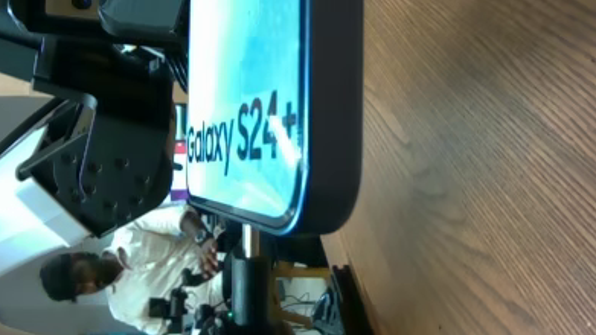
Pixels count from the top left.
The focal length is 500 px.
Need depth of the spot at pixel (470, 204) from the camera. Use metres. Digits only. 0.327
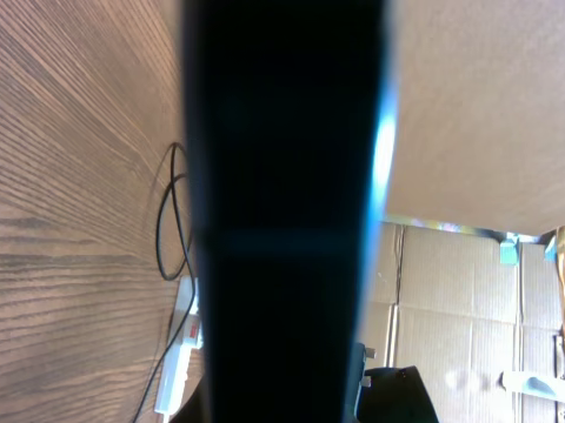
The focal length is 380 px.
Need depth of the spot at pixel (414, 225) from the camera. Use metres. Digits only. 1.023
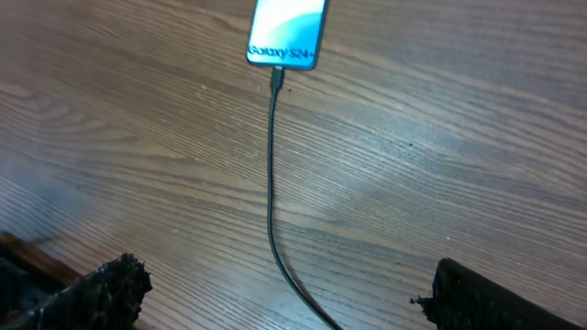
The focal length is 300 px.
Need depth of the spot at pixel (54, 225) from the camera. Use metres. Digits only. 0.373
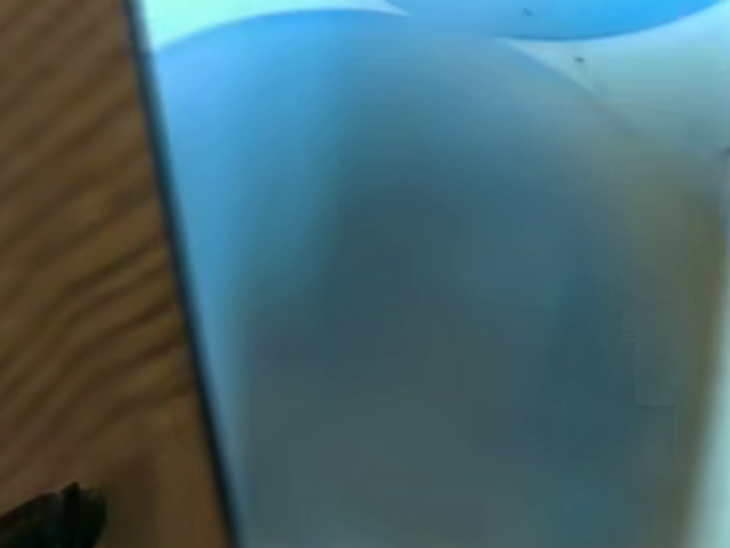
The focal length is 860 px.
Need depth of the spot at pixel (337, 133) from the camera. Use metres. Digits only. 0.095
